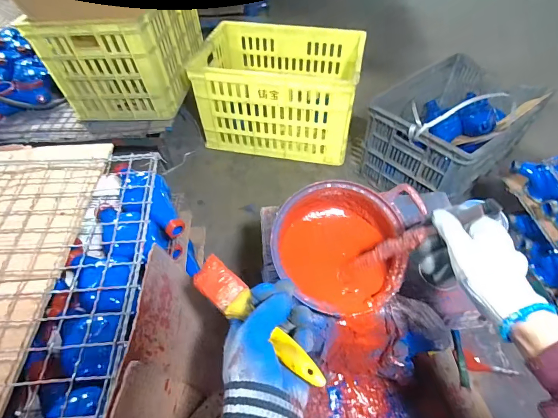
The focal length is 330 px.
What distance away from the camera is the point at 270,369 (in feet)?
0.88

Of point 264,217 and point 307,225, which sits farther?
point 264,217

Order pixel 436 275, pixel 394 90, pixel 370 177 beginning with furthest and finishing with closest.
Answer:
pixel 370 177 → pixel 394 90 → pixel 436 275

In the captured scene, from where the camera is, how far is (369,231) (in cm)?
55.6

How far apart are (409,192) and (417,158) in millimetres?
420

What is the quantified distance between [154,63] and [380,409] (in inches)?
40.95

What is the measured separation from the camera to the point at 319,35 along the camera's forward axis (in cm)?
116.5

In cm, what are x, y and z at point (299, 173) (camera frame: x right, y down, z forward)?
(7.0, -12.1, 111.7)

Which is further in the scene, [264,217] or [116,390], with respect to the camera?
[264,217]

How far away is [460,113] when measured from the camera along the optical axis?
96.8 centimetres

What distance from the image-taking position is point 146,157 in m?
0.58

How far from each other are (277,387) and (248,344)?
0.04m

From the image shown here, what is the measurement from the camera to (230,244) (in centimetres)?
90.6

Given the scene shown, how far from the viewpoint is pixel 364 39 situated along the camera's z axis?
3.568 ft

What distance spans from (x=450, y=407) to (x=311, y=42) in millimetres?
1143

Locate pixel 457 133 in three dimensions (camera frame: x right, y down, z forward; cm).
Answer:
(52.1, -22.1, 96.1)

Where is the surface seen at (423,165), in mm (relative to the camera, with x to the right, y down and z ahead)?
(384, -116, 879)

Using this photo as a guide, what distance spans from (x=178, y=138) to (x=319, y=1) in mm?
1838

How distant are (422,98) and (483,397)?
2.884 ft

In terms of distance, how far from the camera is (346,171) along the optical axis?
1.09 m

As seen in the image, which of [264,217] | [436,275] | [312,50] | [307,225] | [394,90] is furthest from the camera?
[312,50]

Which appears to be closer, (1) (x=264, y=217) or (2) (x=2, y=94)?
(1) (x=264, y=217)

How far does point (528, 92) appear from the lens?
3.312ft
